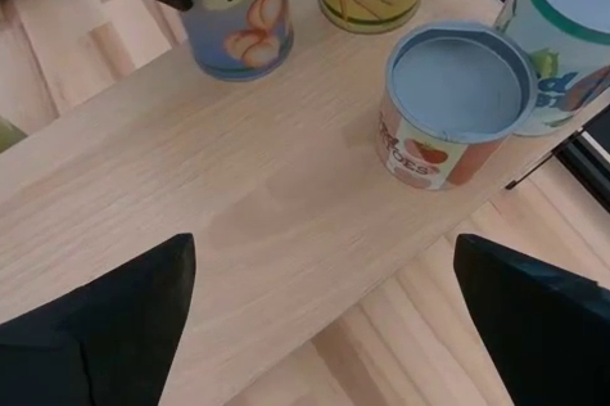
> How wide must the gripper open to fit around the tomato can located at (x=450, y=103) (mm)? A rough figure will do. Number only.
61
> What's the straight distance from the tomato can located at (x=450, y=103) over to the peach-labelled can located at (x=238, y=8) (mm)? A rough figure will do. Number only.
113
